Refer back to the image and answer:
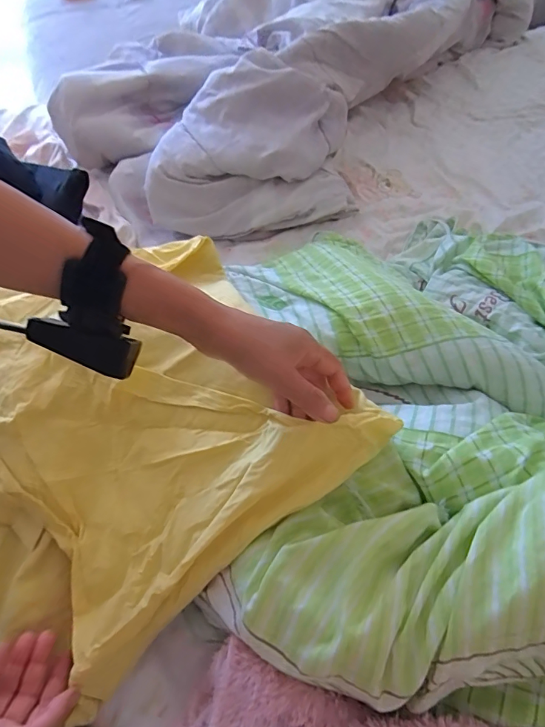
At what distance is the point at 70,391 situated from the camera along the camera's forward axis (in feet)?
1.403

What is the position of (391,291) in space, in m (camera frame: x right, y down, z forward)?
(0.143, -0.086, 0.501)

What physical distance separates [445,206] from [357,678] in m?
0.718

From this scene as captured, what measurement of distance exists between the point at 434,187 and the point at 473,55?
527 millimetres

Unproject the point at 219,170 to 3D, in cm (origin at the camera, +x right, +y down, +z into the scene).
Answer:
(-7.9, -29.5, 67.0)

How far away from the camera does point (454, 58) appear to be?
1.016m

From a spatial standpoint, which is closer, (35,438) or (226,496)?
(226,496)

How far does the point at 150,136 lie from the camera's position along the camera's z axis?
2.505 feet

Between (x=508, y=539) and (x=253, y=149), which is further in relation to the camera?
(x=253, y=149)

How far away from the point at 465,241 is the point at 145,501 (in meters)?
0.510

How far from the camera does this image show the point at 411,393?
507 mm

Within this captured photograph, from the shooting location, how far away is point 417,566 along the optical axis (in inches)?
12.56

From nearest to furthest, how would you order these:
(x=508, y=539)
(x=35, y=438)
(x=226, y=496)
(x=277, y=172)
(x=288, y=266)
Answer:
(x=508, y=539)
(x=226, y=496)
(x=35, y=438)
(x=288, y=266)
(x=277, y=172)

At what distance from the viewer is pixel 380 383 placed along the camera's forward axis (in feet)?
1.672

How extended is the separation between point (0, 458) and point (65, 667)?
0.193 m

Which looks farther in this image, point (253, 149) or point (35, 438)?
point (253, 149)

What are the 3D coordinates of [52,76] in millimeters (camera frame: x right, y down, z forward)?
(-625, -828, 1306)

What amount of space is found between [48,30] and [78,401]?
1419 millimetres

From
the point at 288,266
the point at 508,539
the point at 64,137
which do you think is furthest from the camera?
the point at 64,137

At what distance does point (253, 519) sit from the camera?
359 mm

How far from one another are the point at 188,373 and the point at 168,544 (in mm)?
152

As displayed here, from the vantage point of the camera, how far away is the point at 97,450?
43.0 centimetres

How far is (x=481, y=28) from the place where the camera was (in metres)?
1.072
